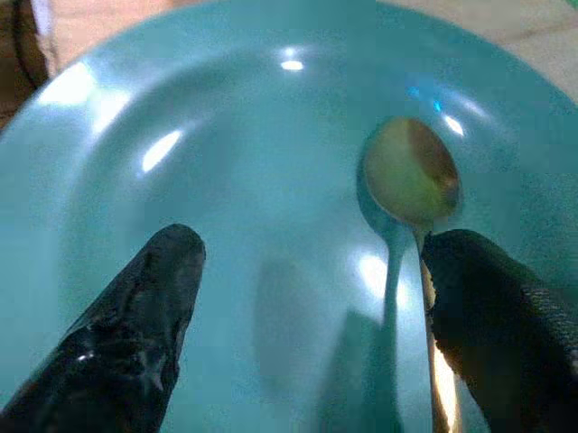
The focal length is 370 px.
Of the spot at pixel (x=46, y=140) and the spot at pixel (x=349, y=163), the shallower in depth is the spot at pixel (x=46, y=140).
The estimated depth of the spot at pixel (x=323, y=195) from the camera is 14.3 centimeters.
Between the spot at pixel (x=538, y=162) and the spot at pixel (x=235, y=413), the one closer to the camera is the spot at pixel (x=235, y=413).
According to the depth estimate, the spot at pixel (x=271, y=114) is 15.6 centimeters from the camera.
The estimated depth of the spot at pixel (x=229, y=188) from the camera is 14.1 centimeters.
